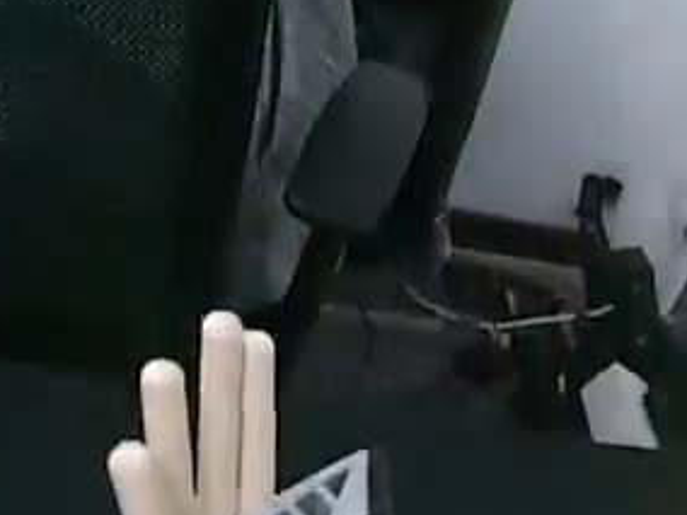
Pixel (659, 3) is it farther from camera than pixel (393, 93)?
A: No B: Yes
-> B
If I'm looking through this camera, how far away is pixel (240, 64)?
A: 3.1 inches B: 20.6 inches C: 5.8 inches D: 10.9 inches
-> B
How far is it from pixel (535, 95) over to pixel (6, 327)?
A: 26.1 inches B: 17.7 inches C: 12.0 inches D: 38.4 inches
-> D
Let me check the distance from pixel (332, 126) to pixel (659, 3).
A: 15.6 inches B: 4.0 inches C: 30.9 inches D: 7.9 inches
-> C
What depth does the camera see pixel (535, 95) at?
A: 244.4 inches B: 28.0 inches C: 118.7 inches D: 57.7 inches
-> D
Range to pixel (332, 126)?
A: 43.0 inches B: 29.1 inches C: 63.3 inches
-> B
Pixel (6, 327) or pixel (134, 105): which one is farther away from the camera?
A: pixel (134, 105) B: pixel (6, 327)
-> B
